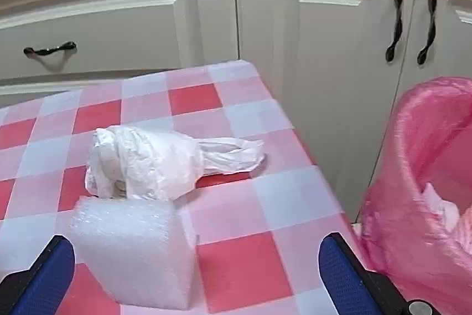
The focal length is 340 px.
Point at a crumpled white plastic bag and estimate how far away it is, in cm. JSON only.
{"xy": [148, 168], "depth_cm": 24.0}
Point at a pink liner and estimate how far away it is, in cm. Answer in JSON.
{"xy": [409, 246], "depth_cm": 16.8}
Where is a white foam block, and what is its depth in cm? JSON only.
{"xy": [136, 255], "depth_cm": 16.4}
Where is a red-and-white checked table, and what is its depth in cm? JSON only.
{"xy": [250, 277], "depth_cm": 21.9}
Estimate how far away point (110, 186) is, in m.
0.253
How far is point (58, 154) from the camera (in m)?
0.340
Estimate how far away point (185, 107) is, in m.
0.381
